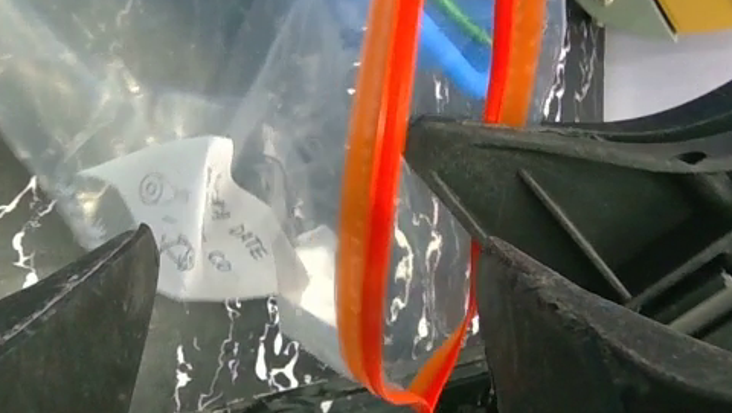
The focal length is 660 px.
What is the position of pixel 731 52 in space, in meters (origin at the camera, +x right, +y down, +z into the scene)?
(0.423, -0.180, 0.778)

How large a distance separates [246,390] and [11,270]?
18.4 centimetres

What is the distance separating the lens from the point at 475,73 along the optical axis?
1.367ft

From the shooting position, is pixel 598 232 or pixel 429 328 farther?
pixel 429 328

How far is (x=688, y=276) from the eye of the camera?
193mm

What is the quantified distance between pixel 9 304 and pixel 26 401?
1.7cm

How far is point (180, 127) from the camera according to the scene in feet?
1.336

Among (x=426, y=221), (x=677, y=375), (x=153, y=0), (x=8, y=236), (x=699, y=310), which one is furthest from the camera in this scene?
(x=426, y=221)

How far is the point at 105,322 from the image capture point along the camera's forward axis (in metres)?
0.114

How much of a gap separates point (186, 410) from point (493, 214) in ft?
0.998

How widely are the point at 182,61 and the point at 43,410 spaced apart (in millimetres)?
346

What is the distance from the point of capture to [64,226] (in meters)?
0.362

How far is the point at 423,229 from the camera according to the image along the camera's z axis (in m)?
0.588

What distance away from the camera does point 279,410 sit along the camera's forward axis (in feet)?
1.595

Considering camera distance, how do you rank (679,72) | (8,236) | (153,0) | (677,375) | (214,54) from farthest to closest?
(679,72) → (214,54) → (153,0) → (8,236) → (677,375)

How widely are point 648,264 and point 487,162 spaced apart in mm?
57

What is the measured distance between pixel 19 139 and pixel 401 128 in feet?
0.843

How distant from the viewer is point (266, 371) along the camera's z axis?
472mm

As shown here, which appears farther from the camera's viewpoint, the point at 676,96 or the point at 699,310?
the point at 676,96

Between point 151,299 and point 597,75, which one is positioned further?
point 597,75

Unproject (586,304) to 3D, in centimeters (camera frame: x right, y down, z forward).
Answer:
(3.2, 1.4, 10.1)

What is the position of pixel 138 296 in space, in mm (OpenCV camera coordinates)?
(-47, 18, 134)

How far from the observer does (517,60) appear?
0.638ft
